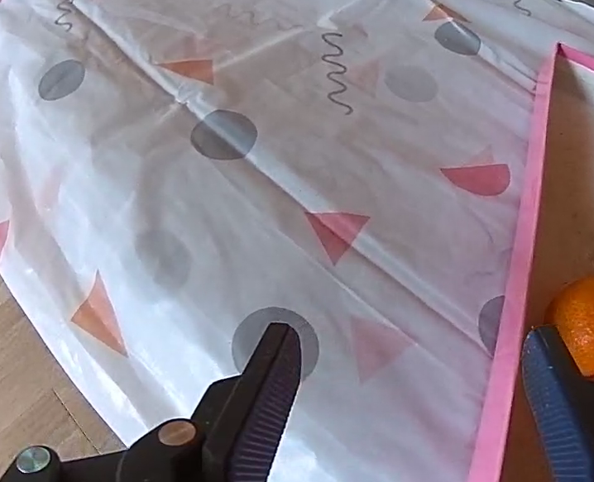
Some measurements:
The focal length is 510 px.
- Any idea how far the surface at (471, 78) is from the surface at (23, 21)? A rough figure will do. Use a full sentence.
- The distance from the surface at (471, 78) to the surface at (23, 21) is 28 centimeters.
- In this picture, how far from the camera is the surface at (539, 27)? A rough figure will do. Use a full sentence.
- In this image, the depth of the surface at (539, 27) is roughly 31 centimeters.
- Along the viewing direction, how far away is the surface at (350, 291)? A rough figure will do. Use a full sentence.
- Looking through the camera, the surface at (350, 291) is about 19 centimeters away.
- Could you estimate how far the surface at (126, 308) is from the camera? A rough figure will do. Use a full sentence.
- The distance between the lens and the surface at (126, 308) is 19 centimeters.
